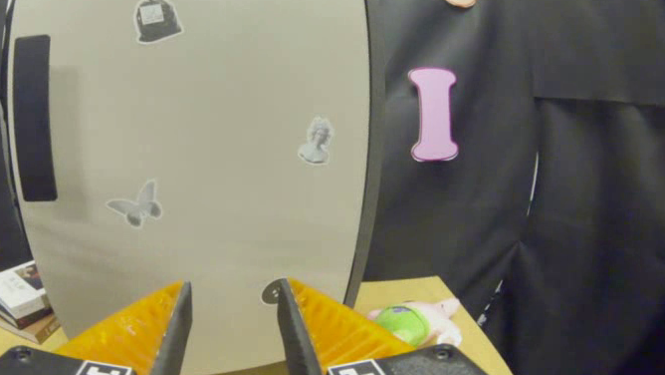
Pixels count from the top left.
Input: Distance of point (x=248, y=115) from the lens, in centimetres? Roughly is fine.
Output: I'd say 29 centimeters.
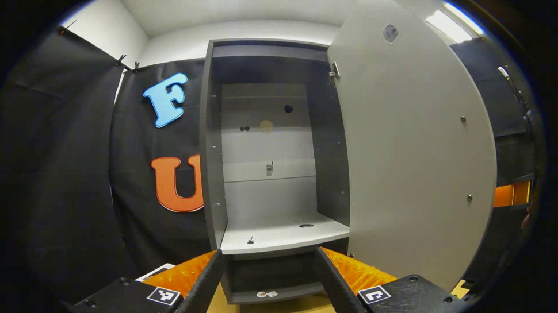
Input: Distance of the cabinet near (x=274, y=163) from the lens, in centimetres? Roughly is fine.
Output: I'd say 71 centimeters.
